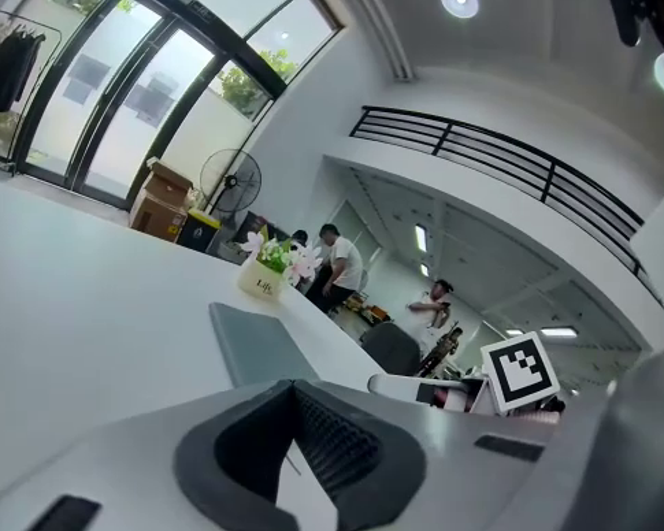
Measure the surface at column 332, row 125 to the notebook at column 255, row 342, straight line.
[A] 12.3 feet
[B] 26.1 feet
A
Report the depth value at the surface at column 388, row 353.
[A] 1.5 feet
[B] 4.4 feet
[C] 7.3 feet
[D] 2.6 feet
B
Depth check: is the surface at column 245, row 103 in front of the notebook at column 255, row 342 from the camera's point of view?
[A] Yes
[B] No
B
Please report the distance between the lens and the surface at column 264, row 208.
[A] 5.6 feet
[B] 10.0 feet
B
